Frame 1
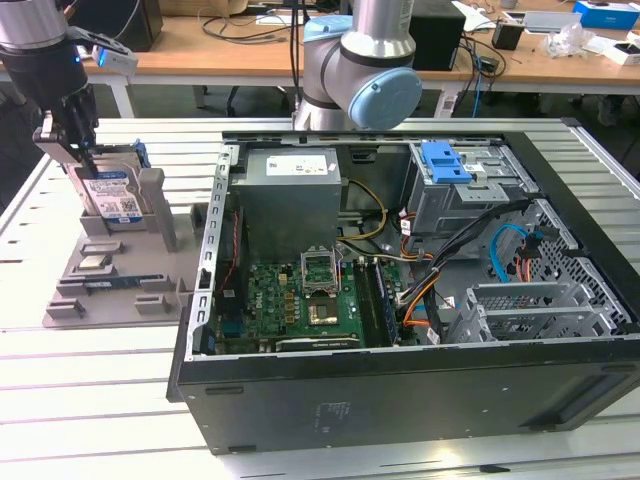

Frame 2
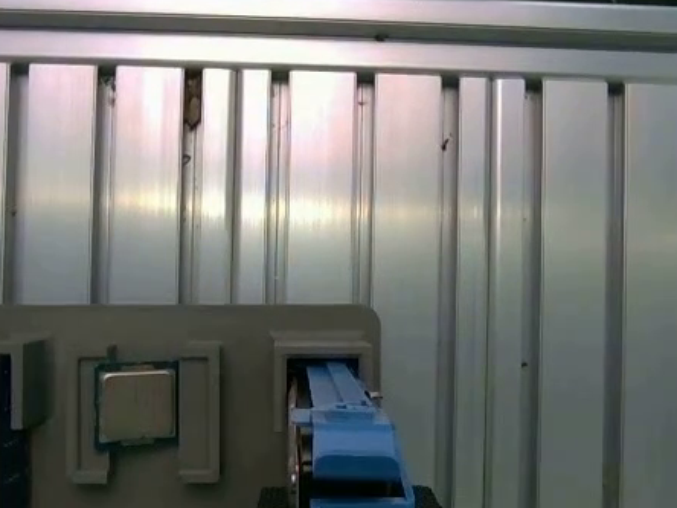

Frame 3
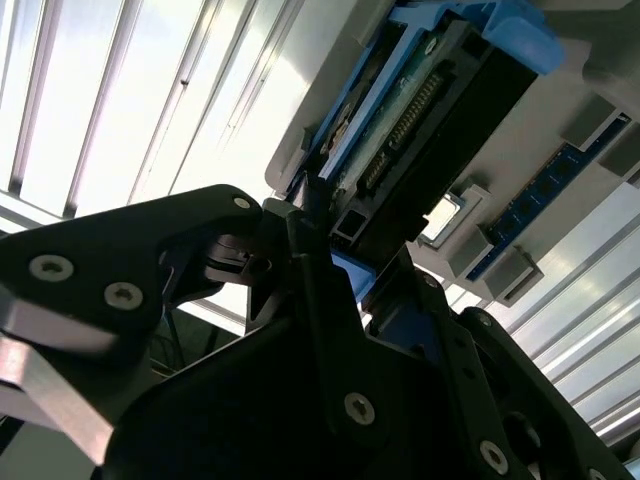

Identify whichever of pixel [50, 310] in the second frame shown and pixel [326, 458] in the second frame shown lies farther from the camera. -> Pixel [50, 310] in the second frame shown, it's more distant.
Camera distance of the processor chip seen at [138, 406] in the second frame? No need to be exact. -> The processor chip seen at [138, 406] in the second frame sits about 10 inches away.
